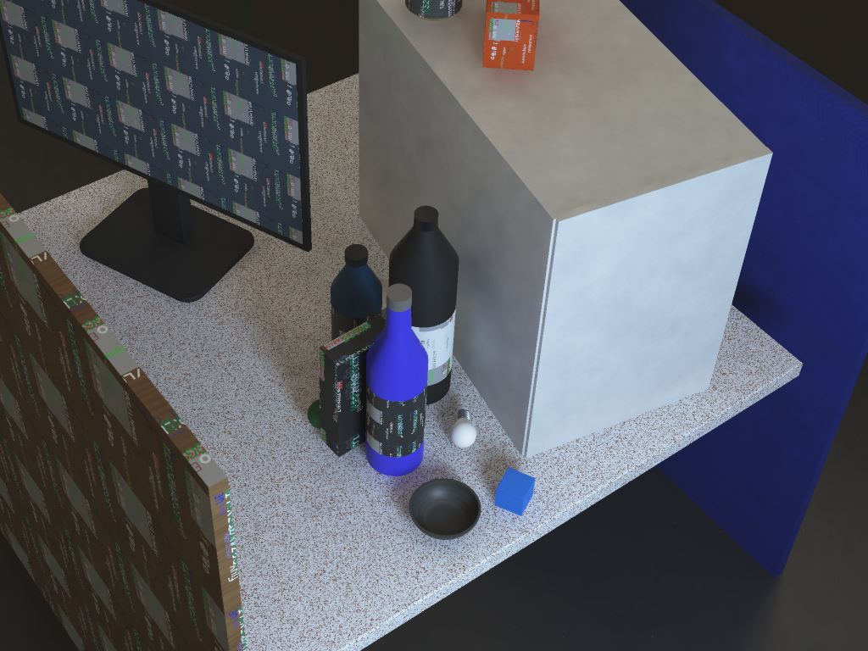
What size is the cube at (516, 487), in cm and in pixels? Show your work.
Physical size ≈ 5.0 cm
Edge pixels: (507, 509), (522, 473)
Size in pixels = √((522 − 507)² + (509 − 473)²) = 39 px
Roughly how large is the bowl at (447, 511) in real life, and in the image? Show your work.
Physical size ≈ 8.5 cm
Edge pixels: (421, 484), (468, 532)
Size in pixels = √((468 − 421)² + (532 − 484)²) = 67 px
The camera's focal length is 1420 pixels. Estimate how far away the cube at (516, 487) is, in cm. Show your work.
Distance = focal length × physical size ÷ size in pixels = 1420 × 5.0 ÷ 39 = 182.1 cm
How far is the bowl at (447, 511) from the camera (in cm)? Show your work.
Distance = focal length × physical size ÷ size in pixels = 1420 × 8.5 ÷ 67 = 180.1 cm
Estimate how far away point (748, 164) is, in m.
1.661
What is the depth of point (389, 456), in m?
1.820
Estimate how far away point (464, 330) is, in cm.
192.8
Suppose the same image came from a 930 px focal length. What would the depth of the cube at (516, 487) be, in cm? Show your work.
Distance = focal length × physical size ÷ size in pixels = 930 × 5.0 ÷ 39 = 119.2 cm
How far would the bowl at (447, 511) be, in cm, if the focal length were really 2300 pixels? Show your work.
Distance = focal length × physical size ÷ size in pixels = 2300 × 8.5 ÷ 67 = 291.8 cm
